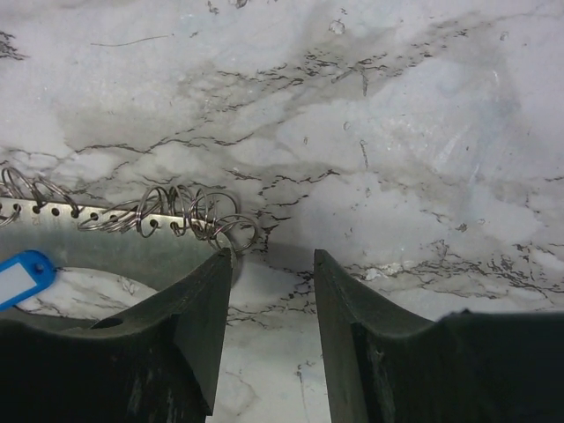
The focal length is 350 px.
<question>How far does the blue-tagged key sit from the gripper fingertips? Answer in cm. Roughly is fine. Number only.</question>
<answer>13</answer>
